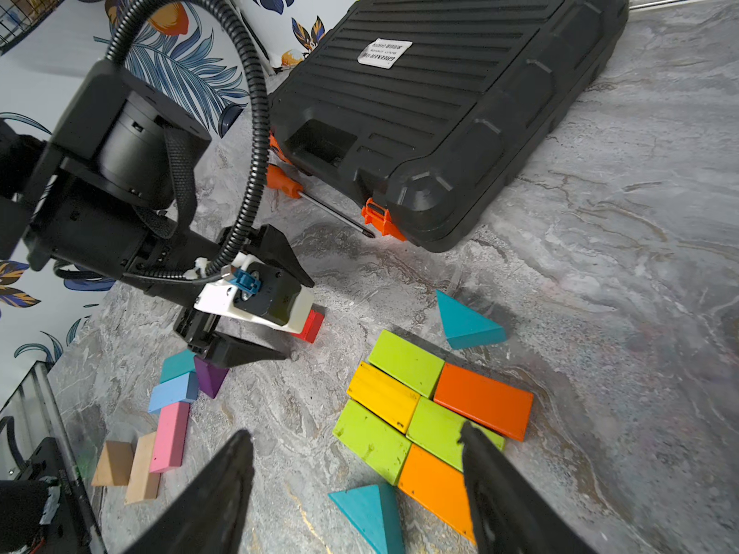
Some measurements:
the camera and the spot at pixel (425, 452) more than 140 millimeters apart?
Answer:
Yes
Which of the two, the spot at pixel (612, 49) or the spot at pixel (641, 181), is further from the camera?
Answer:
The spot at pixel (612, 49)
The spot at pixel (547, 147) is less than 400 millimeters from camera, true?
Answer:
Yes
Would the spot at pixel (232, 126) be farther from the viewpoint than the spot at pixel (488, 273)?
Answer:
Yes
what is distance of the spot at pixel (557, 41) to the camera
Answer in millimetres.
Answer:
255 millimeters
